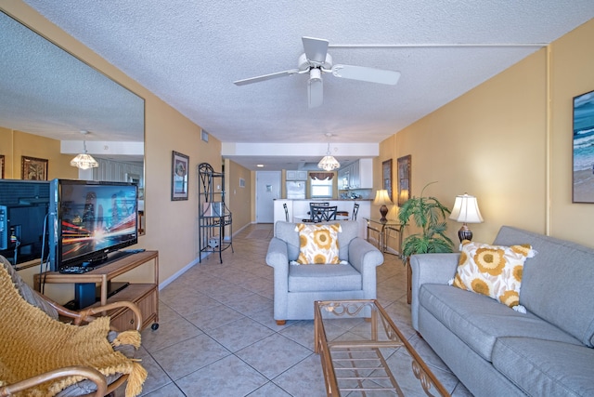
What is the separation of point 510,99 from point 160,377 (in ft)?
11.5

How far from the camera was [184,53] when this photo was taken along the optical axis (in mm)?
1942

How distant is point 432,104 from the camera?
310cm

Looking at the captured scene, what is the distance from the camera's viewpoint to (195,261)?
3.95 metres

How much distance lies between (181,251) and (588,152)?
13.7 feet

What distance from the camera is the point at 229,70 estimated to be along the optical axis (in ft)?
7.20

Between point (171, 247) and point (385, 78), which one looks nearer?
point (385, 78)

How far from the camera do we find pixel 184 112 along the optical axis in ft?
11.1

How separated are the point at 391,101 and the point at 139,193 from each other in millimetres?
3056

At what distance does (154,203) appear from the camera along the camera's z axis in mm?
2779

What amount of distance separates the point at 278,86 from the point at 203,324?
241 cm

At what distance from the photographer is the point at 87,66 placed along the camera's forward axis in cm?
188

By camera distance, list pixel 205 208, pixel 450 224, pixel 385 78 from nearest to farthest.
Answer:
1. pixel 385 78
2. pixel 450 224
3. pixel 205 208

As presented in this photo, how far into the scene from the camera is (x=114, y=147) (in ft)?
7.14

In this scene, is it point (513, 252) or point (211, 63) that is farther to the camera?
point (211, 63)

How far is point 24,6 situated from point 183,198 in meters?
2.34

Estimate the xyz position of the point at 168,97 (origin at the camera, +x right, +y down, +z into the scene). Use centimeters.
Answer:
(-151, -118, 284)

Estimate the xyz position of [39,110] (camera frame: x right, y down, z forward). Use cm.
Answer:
(-166, -57, 157)

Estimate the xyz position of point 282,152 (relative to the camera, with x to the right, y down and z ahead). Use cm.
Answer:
(-32, -100, 536)

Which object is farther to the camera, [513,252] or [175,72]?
[175,72]

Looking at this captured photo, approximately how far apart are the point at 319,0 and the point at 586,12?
66.6 inches

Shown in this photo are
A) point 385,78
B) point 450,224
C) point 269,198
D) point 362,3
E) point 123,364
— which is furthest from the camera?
point 269,198

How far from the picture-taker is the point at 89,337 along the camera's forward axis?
117 cm
